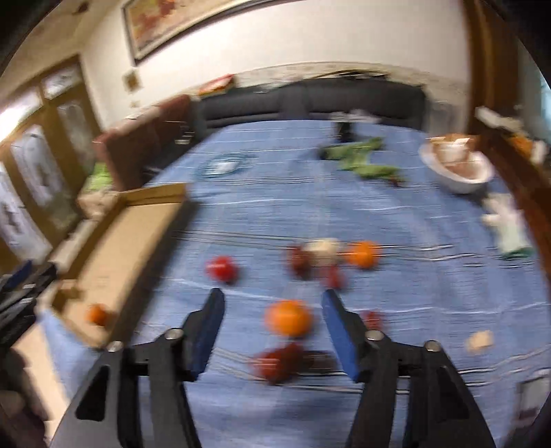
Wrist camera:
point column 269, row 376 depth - 14.1 centimeters.
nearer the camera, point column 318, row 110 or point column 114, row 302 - Point column 114, row 302.
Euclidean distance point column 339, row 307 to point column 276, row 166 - 37.7 centimeters.
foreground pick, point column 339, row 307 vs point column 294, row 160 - Point column 339, row 307.
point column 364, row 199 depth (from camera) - 29.7 centimeters.
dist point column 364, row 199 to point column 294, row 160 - 19.3 centimeters.
